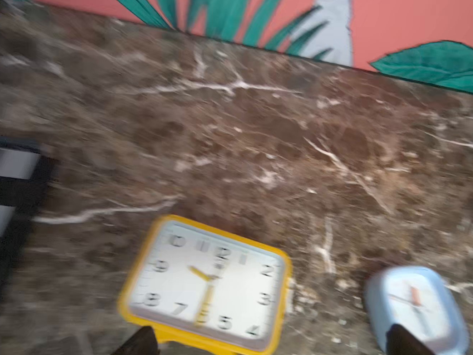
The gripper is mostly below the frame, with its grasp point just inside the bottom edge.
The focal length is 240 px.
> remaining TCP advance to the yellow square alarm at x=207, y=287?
115 mm.
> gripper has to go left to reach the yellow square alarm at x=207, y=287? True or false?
True.
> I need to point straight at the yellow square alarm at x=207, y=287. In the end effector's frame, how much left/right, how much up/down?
62 mm left; 90 mm down.
